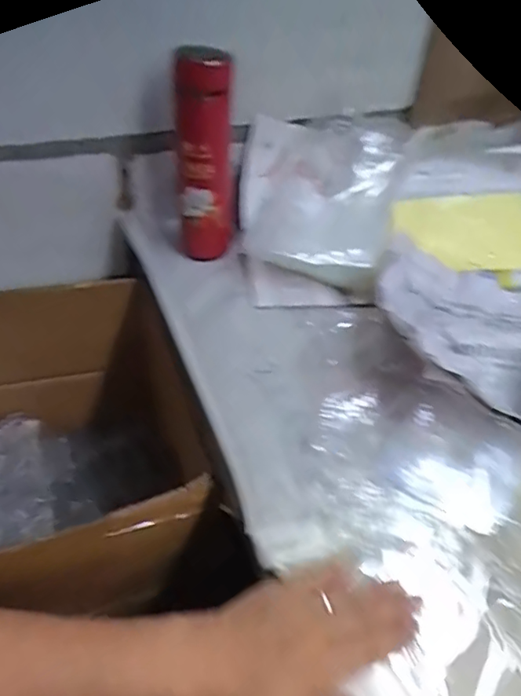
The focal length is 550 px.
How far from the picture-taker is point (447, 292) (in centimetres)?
64.9

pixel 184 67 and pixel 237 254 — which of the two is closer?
pixel 184 67

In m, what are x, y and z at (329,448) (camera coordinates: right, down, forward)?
(0.061, 0.087, 0.479)

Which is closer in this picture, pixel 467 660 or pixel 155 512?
pixel 467 660

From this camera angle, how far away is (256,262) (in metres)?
0.674

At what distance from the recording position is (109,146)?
2.273 ft

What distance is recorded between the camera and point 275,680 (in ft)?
1.088

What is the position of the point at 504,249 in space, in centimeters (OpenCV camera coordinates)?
(33.2, -13.4, 74.7)

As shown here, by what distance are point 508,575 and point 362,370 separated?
213mm

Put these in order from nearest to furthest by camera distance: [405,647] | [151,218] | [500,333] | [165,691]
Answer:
[165,691], [405,647], [500,333], [151,218]

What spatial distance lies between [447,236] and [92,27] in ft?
1.686

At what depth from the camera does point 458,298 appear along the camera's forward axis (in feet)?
2.145

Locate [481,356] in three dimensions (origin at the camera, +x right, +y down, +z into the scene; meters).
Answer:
(0.215, 0.008, 0.535)

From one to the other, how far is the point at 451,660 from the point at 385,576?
0.065 metres

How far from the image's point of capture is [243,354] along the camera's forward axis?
57.9 centimetres

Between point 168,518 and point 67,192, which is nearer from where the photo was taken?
point 168,518

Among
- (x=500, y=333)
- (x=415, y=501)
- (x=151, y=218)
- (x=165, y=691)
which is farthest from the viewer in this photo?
(x=151, y=218)

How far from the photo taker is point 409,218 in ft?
2.319

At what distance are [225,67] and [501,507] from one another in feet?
1.669

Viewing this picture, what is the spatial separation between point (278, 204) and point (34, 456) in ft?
1.457

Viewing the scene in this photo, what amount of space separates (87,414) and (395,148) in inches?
22.73

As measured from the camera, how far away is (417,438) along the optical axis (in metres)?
0.493

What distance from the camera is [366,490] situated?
458mm
